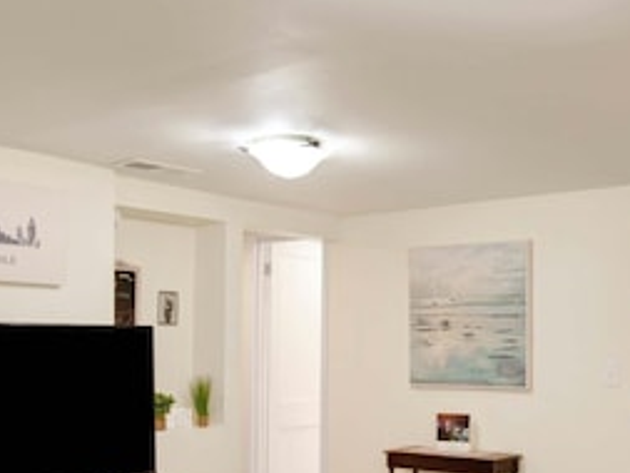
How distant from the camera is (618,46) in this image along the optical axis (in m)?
2.43

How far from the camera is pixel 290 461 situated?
639 cm

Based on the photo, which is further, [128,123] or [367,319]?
[367,319]

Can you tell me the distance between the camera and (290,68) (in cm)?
277

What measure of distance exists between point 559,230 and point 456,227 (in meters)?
0.70

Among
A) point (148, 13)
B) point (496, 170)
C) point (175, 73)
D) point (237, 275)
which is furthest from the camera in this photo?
point (237, 275)

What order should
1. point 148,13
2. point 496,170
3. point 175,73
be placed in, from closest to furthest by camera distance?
point 148,13 → point 175,73 → point 496,170

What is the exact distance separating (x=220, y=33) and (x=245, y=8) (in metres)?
0.20

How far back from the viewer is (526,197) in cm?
484

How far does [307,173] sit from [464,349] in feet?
5.57

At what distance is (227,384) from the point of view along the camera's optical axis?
16.0 ft

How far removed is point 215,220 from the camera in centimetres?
498

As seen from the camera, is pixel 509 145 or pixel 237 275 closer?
pixel 509 145

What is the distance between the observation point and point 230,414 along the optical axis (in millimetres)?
4918

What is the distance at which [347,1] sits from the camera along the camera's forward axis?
2.24 meters

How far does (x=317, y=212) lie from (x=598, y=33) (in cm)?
340

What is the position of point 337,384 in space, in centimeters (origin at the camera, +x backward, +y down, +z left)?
(-569, 103, -16)

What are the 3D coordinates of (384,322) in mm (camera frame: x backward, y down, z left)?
(-5478, 576, -474)

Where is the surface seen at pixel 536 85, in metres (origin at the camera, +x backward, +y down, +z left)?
(-2.84, -0.51, -0.76)

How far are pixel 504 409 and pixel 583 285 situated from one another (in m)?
0.90

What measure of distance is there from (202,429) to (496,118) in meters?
2.59

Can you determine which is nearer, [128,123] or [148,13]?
[148,13]

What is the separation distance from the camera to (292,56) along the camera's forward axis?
2.65 metres
